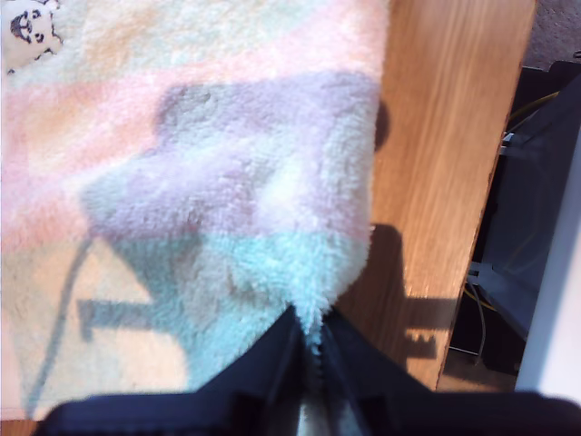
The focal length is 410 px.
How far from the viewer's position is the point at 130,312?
0.170 m

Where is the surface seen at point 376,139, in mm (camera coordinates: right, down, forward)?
(32, -33, 163)

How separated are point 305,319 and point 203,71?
0.109 meters

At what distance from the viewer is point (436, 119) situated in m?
0.160

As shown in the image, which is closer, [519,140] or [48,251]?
[48,251]

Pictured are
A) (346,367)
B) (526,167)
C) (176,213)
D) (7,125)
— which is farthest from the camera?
(526,167)

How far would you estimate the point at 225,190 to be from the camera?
0.154 metres

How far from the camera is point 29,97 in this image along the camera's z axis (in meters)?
0.180

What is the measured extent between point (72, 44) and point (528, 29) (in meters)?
0.185

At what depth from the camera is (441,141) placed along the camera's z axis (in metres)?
0.159

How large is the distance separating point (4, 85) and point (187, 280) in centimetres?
12.3

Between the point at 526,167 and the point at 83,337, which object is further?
the point at 526,167

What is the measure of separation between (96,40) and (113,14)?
13mm

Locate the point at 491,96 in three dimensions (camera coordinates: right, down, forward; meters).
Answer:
(0.074, -0.048, 0.156)

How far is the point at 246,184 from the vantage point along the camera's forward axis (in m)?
0.153

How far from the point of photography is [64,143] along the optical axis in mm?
175

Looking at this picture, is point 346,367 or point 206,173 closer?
point 346,367

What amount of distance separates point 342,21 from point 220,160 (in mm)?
67

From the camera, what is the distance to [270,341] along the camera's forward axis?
102 mm

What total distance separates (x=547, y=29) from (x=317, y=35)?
0.930m

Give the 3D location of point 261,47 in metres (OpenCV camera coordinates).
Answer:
(-0.014, -0.069, 0.162)

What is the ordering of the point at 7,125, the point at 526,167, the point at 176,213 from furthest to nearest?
the point at 526,167, the point at 7,125, the point at 176,213

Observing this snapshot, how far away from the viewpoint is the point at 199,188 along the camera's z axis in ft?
0.514
